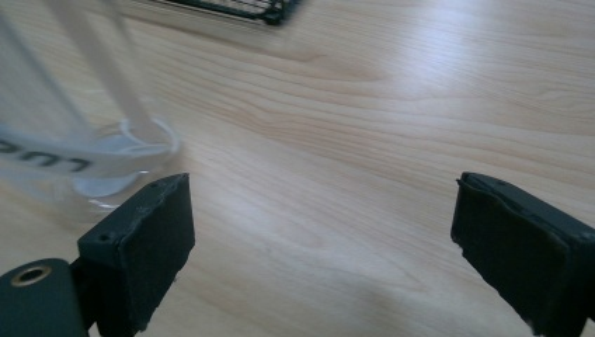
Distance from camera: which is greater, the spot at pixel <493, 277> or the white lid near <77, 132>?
white lid near <77, 132>
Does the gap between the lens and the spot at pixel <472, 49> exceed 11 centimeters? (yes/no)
Yes
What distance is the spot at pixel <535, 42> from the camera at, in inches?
9.0
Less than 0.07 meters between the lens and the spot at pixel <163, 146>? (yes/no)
No
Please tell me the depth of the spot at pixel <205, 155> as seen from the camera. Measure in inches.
6.9
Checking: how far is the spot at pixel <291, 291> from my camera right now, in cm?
13.3
